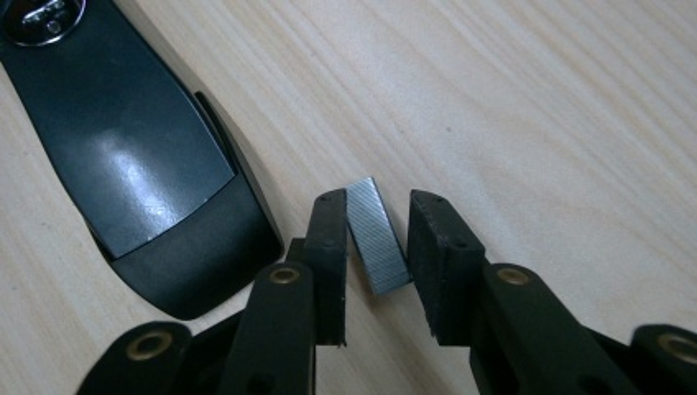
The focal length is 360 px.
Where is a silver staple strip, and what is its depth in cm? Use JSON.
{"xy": [378, 247], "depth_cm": 9.5}
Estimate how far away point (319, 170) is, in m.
0.122
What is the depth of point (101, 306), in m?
0.115
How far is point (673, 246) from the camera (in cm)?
11.6
